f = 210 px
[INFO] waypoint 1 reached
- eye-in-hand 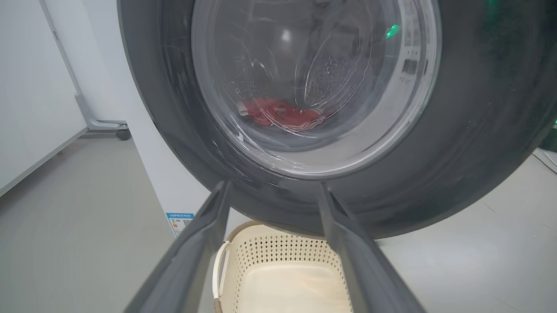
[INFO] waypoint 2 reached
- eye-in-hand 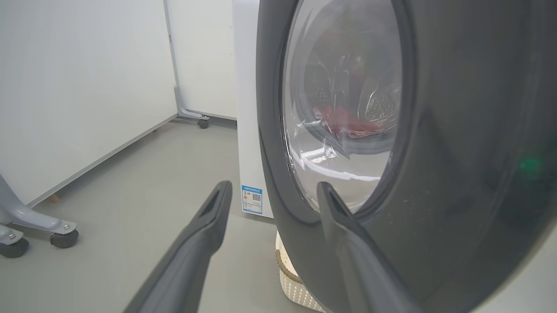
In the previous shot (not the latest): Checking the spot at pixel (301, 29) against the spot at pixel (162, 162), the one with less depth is the spot at pixel (301, 29).
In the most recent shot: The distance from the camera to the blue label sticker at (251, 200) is 64.8 cm.
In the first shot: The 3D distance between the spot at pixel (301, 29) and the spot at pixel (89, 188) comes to 87.4 cm.
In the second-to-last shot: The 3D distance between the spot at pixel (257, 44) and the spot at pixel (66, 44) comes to 98.3 cm.
